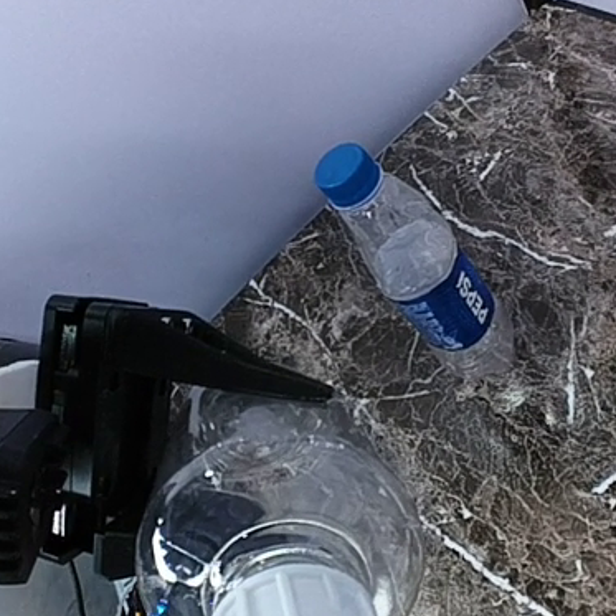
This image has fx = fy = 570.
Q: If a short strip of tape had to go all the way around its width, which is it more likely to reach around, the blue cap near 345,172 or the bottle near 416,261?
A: the blue cap
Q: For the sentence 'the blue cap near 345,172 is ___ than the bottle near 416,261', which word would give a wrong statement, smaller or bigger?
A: bigger
